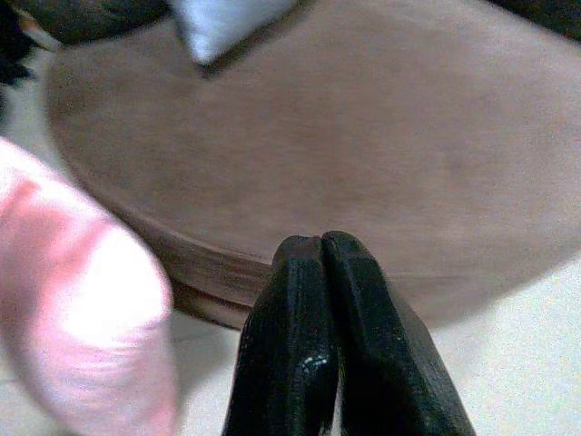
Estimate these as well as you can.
Input: Farther one, the pink pillow at (73,300) or the sofa seat at (362,136)?
Output: The sofa seat, I'd say.
Input: Distance of the spot at pixel (247,36) from the lens?
Output: Roughly 38.0 cm.
Input: need distance the pink pillow at (73,300) to the sofa seat at (362,136)
Output: It comes to 27.3 cm.
Input: Of the spot at pixel (516,263) and the spot at pixel (134,299), which is a longer way from the camera?
Output: The farther one is the spot at pixel (516,263).
Input: How far from the camera would you say the spot at pixel (62,393) is?
Output: Estimated at 30.8 cm.
Input: depth of the spot at pixel (71,411)
Output: About 33.5 cm from the camera.
Input: I'd like the distance from the camera to the spot at pixel (187,24).
Output: Somewhere near 32.6 cm.
